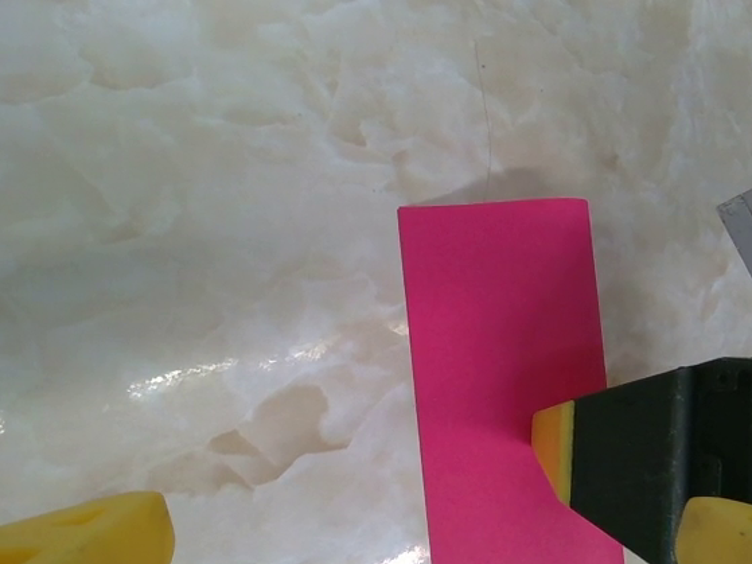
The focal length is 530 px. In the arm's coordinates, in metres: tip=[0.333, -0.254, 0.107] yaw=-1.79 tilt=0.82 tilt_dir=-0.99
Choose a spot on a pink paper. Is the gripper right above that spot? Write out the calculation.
Pink paper: pixel (498, 275)
Going straight down, the gripper lands at: (251, 457)
Error right in the picture ≈ 0.102 m
Error up in the picture ≈ 0.070 m
Picture right, in the arm's axes = (cos(yaw), sin(yaw)) = (cos(-1.79), sin(-1.79)) = (-0.217, -0.976)
Picture up, in the arm's axes = (-sin(yaw), cos(yaw)) = (0.976, -0.217)
Move = error right × picture right + error up × picture up = 0.102 × (-0.217, -0.976) + 0.070 × (0.976, -0.217) = (0.046, -0.115) m
Goal = tip + move = (0.333, -0.254) + (0.046, -0.115) = (0.379, -0.369) m
Length of the move = √(0.046² + (-0.115)²) = 0.124 m
Lined up (within 0.02 m)? 0.124 ≥ 0.02, so no
